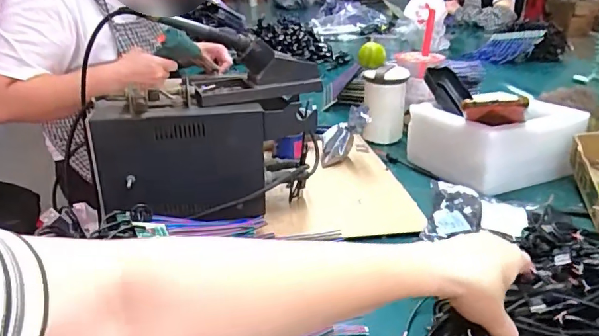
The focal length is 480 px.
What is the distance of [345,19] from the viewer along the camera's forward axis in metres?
1.958

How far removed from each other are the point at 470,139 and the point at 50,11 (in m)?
0.748

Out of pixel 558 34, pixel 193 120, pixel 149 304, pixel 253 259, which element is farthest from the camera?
pixel 558 34

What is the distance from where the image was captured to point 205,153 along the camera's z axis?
54.1 cm

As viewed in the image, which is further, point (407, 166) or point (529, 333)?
point (407, 166)

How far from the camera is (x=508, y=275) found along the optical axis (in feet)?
1.178

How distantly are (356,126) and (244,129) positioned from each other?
0.241 m

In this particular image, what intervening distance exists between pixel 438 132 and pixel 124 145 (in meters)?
0.407

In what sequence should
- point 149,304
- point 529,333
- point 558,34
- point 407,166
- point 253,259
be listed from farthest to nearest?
point 558,34, point 407,166, point 529,333, point 253,259, point 149,304

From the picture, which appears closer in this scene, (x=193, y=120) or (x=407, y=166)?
(x=193, y=120)

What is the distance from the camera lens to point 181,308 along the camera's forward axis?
0.878ft

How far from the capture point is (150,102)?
531 mm

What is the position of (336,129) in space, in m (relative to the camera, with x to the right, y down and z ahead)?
(0.056, -0.058, 0.729)

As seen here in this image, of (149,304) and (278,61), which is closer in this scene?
(149,304)

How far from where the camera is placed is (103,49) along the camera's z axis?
3.210 ft

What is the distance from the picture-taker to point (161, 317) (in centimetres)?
26.2

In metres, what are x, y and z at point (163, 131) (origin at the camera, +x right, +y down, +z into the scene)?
(-0.146, -0.039, 0.516)

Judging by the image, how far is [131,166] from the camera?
0.527m

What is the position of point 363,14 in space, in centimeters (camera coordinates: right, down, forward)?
(26.1, -62.6, 195.7)

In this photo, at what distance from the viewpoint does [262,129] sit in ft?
1.763

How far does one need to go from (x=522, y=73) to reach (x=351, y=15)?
88.6 cm

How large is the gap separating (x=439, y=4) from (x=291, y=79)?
1.159 metres

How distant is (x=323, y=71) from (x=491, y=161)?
0.798m
